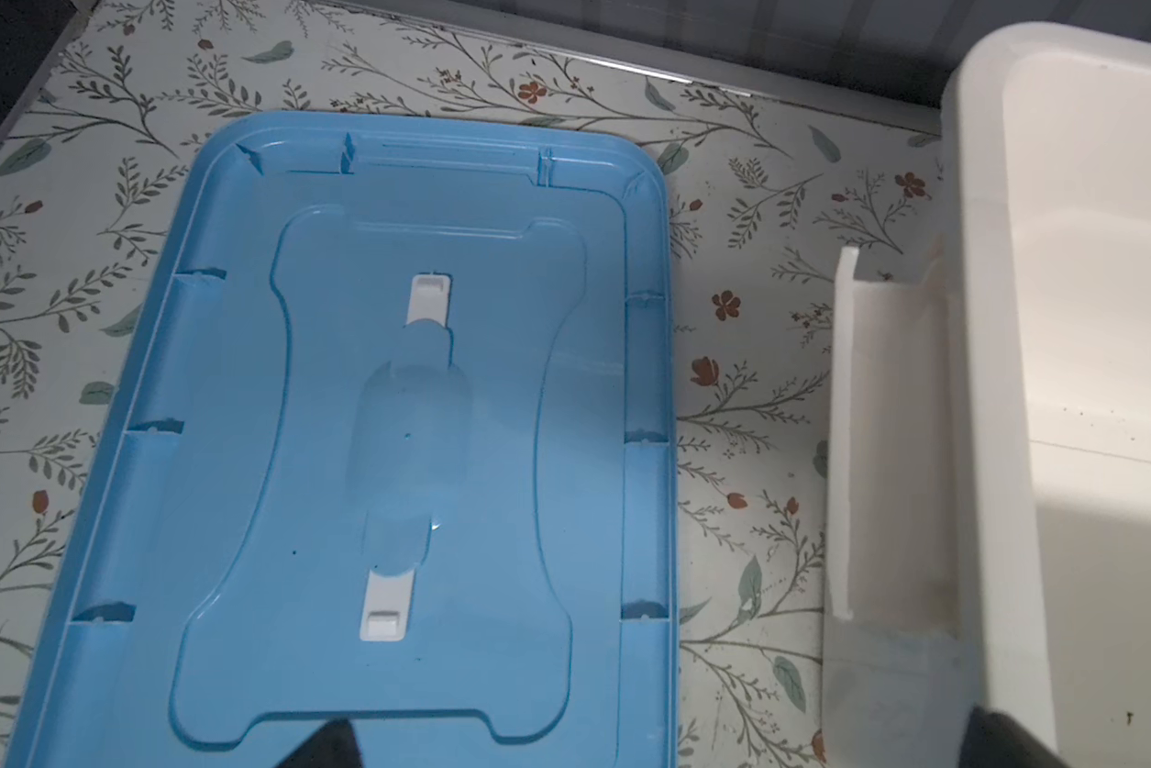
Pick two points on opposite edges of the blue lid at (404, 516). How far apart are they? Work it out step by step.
True size: about 25.0 cm
Endpoints: (79, 516), (673, 516)
Apparent size = 673 - 79 = 594 px
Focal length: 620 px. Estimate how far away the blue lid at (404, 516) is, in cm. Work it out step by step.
Depth = focal length * true size / apparent size = 620 * 25.0 / 594 = 26.1 cm
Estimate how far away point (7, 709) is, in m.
0.240
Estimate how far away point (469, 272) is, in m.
0.322
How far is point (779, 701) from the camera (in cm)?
27.1
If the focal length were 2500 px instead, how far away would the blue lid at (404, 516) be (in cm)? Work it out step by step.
Depth = focal length * true size / apparent size = 2500 * 25.0 / 594 = 105.2 cm
